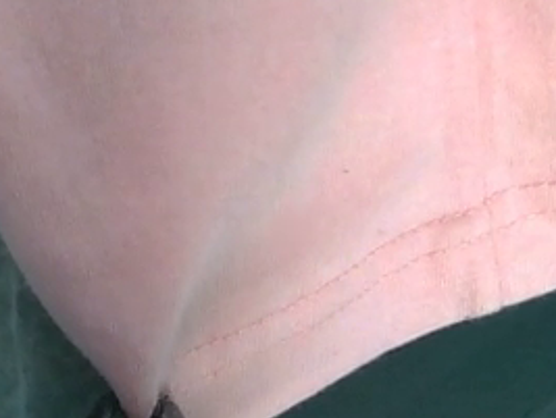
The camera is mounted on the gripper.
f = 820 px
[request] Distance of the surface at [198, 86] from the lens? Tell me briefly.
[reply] The surface at [198, 86] sits 13.2cm from the camera.
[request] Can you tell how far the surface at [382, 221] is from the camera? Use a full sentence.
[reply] The camera sees the surface at [382, 221] at a depth of 16.5cm.
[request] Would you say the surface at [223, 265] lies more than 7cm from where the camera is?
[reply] yes
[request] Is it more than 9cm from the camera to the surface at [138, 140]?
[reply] yes
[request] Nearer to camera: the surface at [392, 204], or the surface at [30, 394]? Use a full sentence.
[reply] Of the two, the surface at [392, 204] and the surface at [30, 394], the one nearest the camera is the surface at [30, 394].
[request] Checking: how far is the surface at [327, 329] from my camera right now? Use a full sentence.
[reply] Along the camera's viewing axis, the surface at [327, 329] is 16.3cm out.
